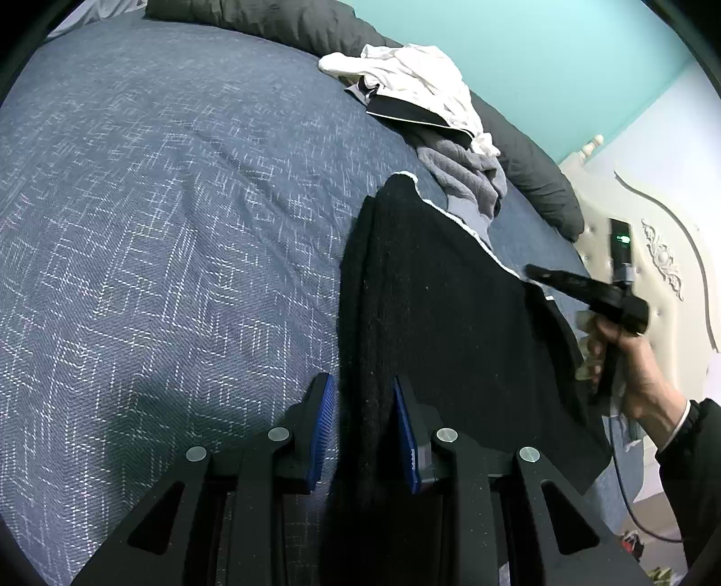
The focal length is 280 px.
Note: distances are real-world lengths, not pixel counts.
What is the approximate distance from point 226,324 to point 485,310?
199mm

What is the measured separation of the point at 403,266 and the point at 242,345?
110 millimetres

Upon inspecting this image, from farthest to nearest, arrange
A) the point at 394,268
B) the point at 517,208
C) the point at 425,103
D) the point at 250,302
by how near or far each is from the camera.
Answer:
the point at 517,208 → the point at 425,103 → the point at 394,268 → the point at 250,302

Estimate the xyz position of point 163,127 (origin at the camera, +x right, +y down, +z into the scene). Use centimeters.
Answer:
(-14.6, -13.3, 13.2)

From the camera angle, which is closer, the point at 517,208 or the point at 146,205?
the point at 146,205

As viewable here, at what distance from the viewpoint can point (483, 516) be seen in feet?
0.149

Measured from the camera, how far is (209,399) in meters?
0.094

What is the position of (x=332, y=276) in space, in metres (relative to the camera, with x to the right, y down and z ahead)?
(-0.017, -0.018, 0.159)

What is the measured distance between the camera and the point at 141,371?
80 mm

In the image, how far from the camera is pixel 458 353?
0.181m

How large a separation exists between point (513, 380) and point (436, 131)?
0.390 m

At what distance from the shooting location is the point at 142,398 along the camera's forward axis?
0.076m

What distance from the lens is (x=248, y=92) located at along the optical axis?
0.714ft

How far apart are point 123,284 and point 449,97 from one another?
1.788 ft

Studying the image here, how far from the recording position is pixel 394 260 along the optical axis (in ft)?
0.562

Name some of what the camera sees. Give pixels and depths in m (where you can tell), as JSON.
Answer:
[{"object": "black knit garment", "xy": [450, 315], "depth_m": 0.191}, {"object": "cream headboard", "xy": [667, 252]}, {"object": "blue patterned bed cover", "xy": [157, 225], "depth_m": 0.107}]

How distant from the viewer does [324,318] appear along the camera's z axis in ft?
0.474

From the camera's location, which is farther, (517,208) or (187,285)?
(517,208)
